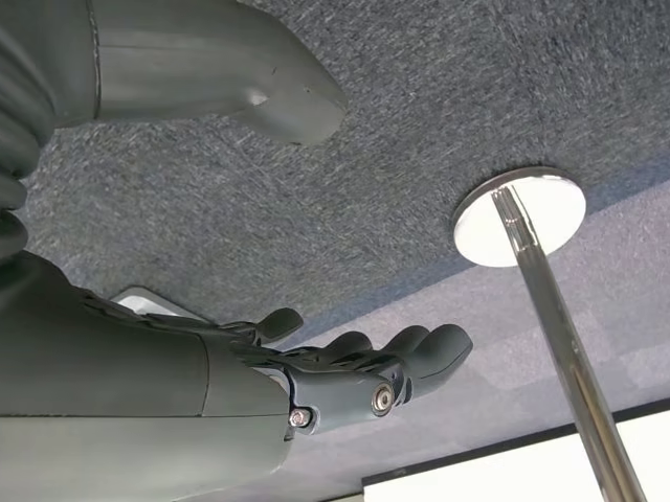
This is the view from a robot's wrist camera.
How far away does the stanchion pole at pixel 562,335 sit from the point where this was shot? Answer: 79.2 centimetres.
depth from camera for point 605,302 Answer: 134.6 centimetres.
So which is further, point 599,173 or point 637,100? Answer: Point 599,173.
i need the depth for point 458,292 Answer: 124.5 centimetres.
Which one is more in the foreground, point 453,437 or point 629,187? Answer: Point 629,187.
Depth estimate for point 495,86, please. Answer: 78.3 centimetres.
